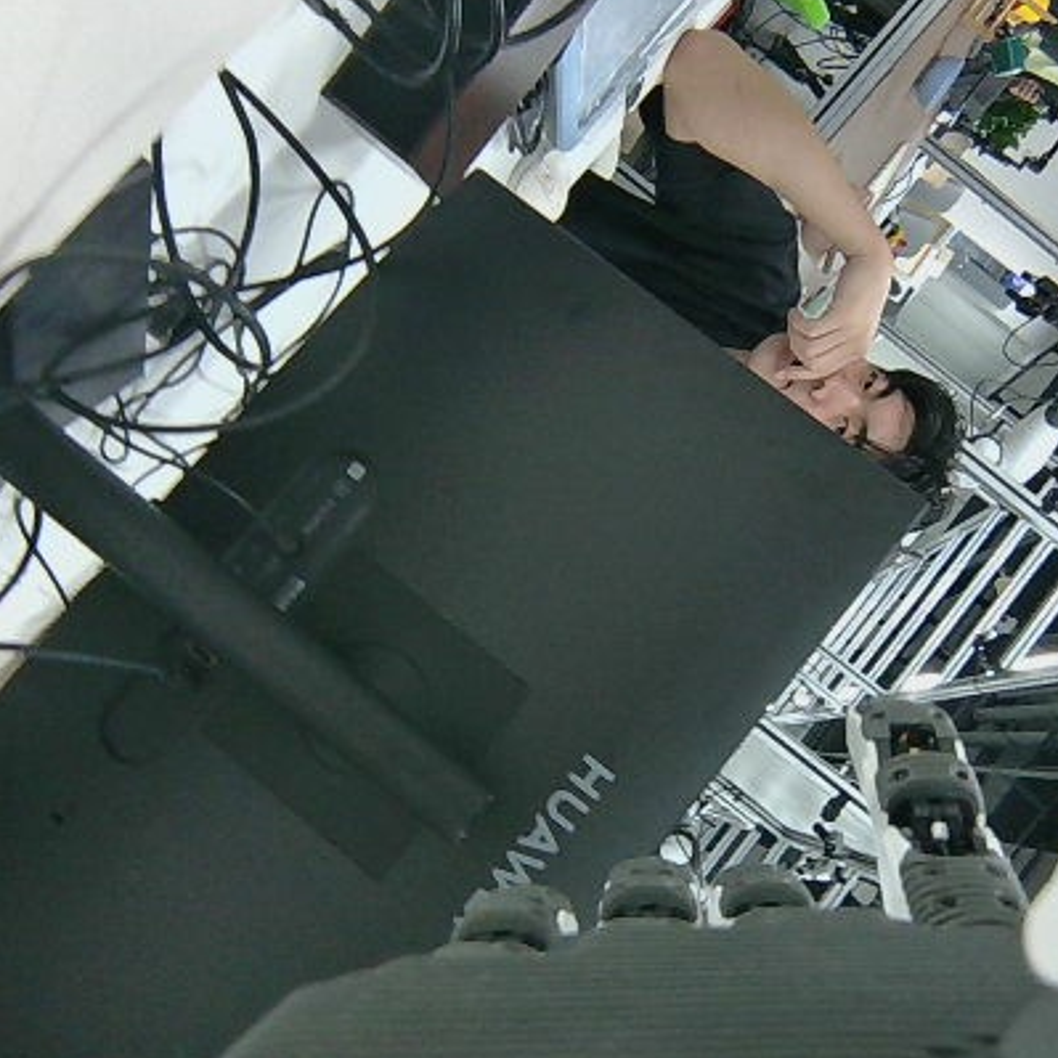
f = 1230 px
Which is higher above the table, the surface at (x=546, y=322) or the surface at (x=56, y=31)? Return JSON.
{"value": "surface at (x=546, y=322)"}
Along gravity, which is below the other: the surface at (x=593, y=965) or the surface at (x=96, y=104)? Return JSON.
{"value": "surface at (x=96, y=104)"}
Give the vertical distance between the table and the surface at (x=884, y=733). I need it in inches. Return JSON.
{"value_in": 12.0}
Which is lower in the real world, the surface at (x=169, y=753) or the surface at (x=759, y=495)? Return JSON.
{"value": "surface at (x=169, y=753)"}
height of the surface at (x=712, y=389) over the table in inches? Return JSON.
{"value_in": 8.4}
